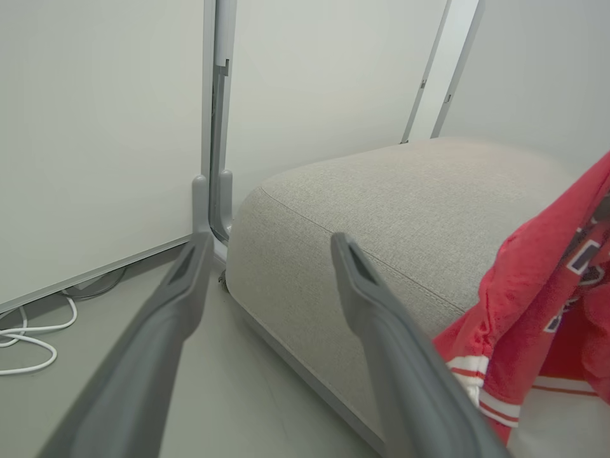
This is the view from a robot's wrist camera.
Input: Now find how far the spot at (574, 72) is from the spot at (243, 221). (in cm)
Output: 128.7 centimeters.
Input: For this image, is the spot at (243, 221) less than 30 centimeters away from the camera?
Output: Nope.
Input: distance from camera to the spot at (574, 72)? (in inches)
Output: 42.4 inches.
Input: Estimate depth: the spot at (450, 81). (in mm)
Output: 1358 millimeters.
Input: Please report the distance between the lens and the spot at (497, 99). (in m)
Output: 1.260 meters.
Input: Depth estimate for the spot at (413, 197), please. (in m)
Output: 0.482 meters.
